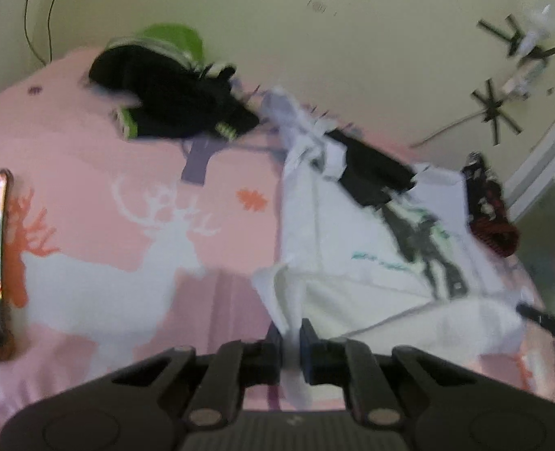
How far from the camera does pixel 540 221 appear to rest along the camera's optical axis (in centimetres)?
63.5

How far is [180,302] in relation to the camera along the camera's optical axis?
0.610 feet

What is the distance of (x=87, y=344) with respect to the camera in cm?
13.8

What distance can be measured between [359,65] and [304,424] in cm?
64.8

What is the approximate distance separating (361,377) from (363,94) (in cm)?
64.5

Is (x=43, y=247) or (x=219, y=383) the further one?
(x=43, y=247)

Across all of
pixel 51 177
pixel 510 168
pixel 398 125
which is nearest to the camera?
pixel 51 177

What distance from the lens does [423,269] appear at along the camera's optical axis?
1.114 feet

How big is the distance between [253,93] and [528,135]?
785mm

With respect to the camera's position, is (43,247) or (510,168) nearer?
(43,247)

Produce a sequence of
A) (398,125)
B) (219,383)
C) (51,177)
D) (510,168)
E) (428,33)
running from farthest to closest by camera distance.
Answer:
(510,168) → (398,125) → (428,33) → (51,177) → (219,383)

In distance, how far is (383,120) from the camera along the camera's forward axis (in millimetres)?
644

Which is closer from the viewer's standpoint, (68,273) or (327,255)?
(68,273)

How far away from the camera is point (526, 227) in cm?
67.8

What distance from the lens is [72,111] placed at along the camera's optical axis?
0.902 feet

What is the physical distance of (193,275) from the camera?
205 millimetres

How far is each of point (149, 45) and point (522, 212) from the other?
3.274ft

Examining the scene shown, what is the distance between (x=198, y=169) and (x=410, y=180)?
0.344 meters

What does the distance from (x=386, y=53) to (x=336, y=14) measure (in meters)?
0.135

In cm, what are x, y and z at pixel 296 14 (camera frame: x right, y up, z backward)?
(3.0, 40.6, -47.6)

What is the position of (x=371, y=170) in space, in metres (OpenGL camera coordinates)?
(0.143, 0.087, -0.447)

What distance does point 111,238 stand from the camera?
19.6cm

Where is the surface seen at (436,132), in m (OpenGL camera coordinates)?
(0.390, 0.243, -0.659)
